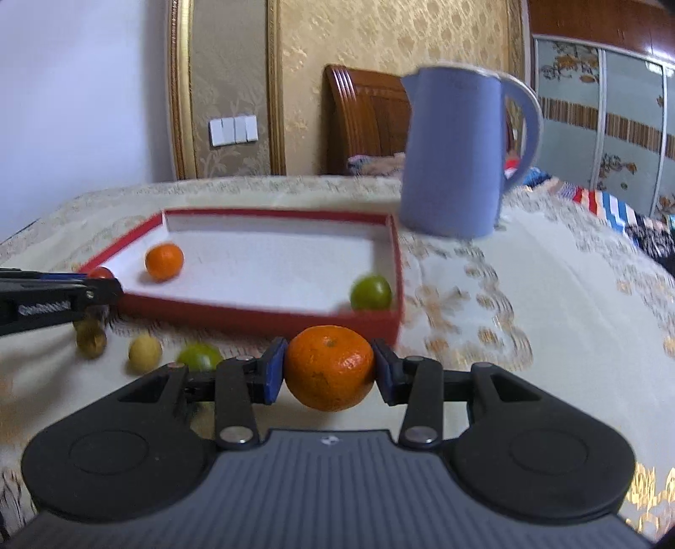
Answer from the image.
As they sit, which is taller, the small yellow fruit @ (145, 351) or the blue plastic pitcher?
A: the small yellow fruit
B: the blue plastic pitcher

B: the blue plastic pitcher

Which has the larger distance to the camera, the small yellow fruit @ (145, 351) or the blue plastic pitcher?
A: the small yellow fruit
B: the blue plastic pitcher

B: the blue plastic pitcher

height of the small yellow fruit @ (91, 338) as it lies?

0.023 m.

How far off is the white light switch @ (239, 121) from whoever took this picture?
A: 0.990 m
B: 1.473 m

A: 0.990 m

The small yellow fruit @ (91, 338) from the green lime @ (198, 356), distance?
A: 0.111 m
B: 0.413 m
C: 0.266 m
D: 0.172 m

A: 0.111 m

